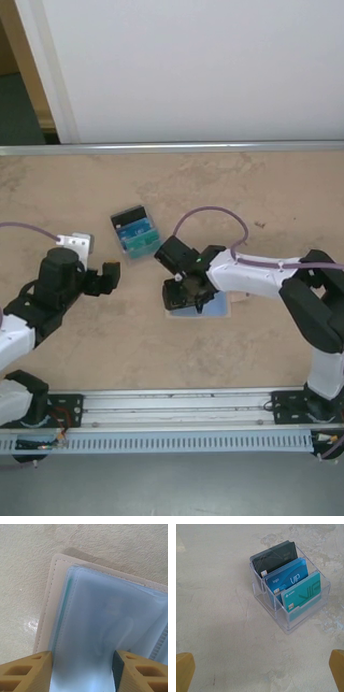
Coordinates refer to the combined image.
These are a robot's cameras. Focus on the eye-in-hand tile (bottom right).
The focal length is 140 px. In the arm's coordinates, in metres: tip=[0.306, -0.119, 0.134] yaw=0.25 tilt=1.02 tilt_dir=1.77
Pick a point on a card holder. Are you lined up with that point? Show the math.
Card holder: at (300, 615)
Going straight down, the gripper lands at: (253, 675)
Gap right in the image ≈ 0.078 m
Gap up in the image ≈ 0.094 m
Image right, in the arm's axes = (cos(yaw), sin(yaw)) = (cos(0.25), sin(0.25)) = (0.969, 0.247)
Image up, in the arm's axes = (-sin(yaw), cos(yaw)) = (-0.247, 0.969)
Move = gap right · image right + gap up · image up = 0.078 · (0.969, 0.247) + 0.094 · (-0.247, 0.969) = (0.052, 0.110) m
Goal = tip + move = (0.306, -0.119) + (0.052, 0.110) = (0.358, -0.009) m
Length of the move = √(0.052² + 0.110²) = 0.122 m
Lined up (within 0.02 m)? 0.122 ≥ 0.02, so no
